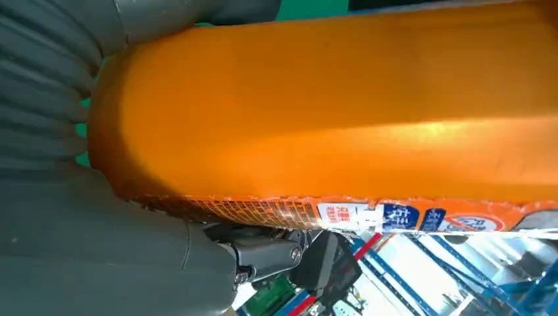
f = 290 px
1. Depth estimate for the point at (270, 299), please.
Approx. 7 ft
